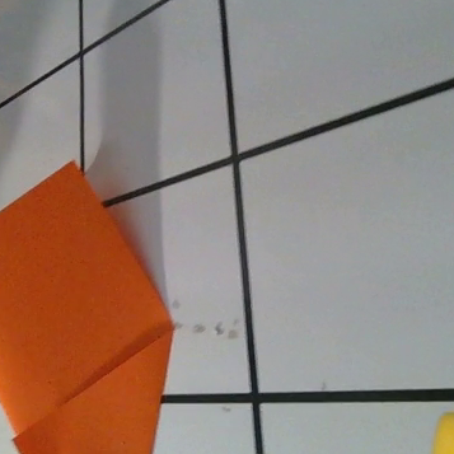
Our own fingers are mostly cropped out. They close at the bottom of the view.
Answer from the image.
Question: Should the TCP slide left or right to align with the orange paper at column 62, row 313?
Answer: left

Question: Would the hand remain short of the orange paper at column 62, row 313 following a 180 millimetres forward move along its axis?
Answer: No

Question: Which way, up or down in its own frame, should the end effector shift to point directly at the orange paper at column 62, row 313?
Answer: Down

